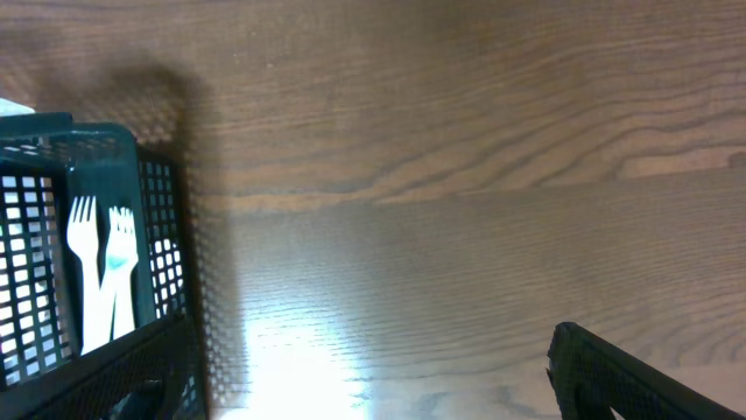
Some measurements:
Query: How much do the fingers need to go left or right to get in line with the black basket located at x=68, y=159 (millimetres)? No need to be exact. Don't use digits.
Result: left by two hundred fifty-nine millimetres
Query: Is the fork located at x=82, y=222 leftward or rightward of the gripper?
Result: left
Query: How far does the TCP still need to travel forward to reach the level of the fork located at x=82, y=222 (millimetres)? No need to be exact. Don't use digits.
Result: two hundred twenty-five millimetres
